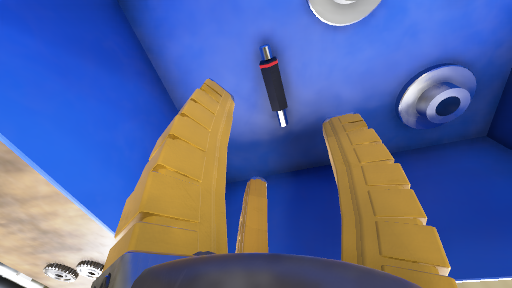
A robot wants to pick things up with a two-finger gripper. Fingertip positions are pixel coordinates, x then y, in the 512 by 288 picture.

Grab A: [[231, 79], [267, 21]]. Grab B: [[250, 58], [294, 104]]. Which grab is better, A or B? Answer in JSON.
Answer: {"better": "B", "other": "slips"}

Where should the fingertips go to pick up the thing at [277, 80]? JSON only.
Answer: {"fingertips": [[258, 91], [292, 82]]}

